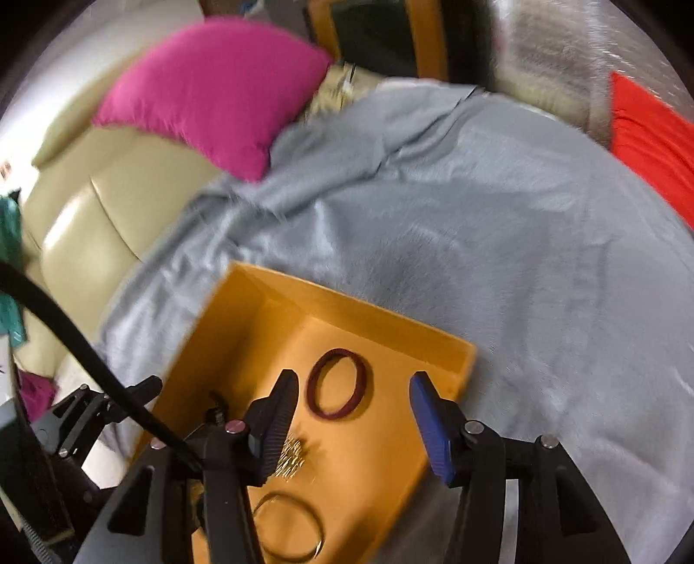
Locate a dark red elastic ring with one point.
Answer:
(337, 384)

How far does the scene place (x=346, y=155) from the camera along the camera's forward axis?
36.1 centimetres

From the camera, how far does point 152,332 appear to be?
0.291 m

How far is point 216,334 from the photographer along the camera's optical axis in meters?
0.214

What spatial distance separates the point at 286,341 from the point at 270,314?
0.037 m

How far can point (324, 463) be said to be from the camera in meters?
0.170

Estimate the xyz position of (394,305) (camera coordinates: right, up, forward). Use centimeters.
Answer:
(3.6, 0.1, 22.9)

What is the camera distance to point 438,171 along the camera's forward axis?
350 mm

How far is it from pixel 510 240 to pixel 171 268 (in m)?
0.465

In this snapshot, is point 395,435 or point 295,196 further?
point 295,196

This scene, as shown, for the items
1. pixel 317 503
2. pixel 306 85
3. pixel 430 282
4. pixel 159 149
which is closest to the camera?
pixel 317 503

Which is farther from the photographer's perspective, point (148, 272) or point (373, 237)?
point (148, 272)

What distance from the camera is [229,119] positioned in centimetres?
29.8

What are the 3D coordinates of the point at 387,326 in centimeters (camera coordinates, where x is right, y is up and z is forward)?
(2.3, -1.3, 17.1)

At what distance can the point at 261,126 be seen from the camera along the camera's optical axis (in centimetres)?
33.1

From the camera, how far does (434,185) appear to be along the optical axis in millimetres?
331

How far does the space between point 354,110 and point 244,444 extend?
471mm

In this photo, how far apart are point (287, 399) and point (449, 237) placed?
0.230 meters
